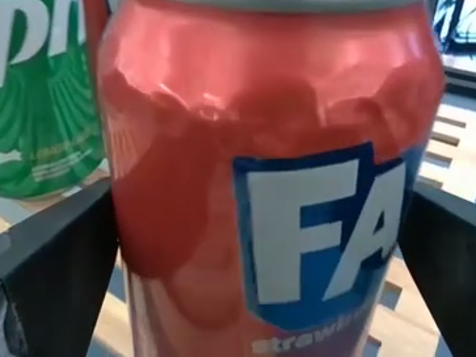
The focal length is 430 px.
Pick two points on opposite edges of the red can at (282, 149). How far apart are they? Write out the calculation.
Physical size ≈ 5.9 cm
Edges: (108, 149), (422, 149)
Size in pixels = 422 - 108 = 314 px
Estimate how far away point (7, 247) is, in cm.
6.9
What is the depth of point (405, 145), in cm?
7.4
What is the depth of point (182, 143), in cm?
6.9
